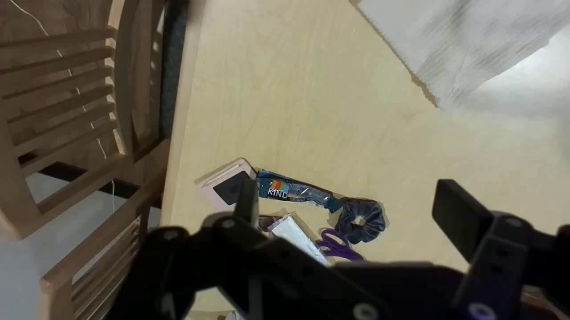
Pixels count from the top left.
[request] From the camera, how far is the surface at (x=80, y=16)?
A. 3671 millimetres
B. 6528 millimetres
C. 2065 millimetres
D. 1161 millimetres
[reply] D
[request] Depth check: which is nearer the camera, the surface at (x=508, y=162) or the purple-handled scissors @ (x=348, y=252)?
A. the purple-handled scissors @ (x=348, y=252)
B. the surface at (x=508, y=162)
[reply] B
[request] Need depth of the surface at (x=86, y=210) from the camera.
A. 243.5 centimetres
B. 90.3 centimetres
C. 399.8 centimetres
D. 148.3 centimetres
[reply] D
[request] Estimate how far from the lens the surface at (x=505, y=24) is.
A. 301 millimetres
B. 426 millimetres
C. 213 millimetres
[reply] B
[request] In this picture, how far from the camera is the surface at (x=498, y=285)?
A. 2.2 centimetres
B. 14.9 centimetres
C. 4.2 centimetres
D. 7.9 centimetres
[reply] D
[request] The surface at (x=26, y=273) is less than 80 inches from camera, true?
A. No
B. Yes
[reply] B
